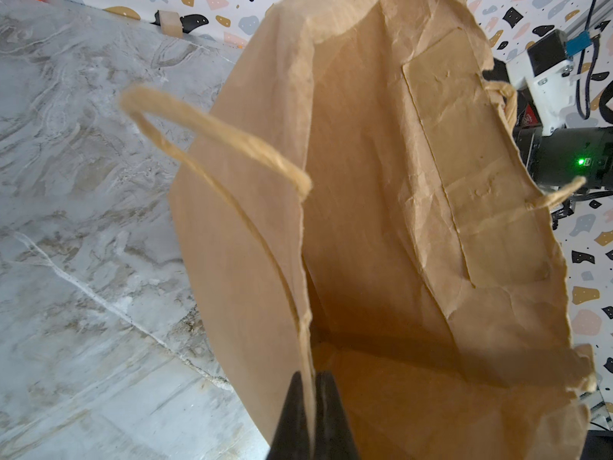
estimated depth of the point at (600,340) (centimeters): 57
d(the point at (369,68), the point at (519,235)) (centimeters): 14
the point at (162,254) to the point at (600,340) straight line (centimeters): 94
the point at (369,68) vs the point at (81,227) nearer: point at (369,68)
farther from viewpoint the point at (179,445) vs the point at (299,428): point at (179,445)
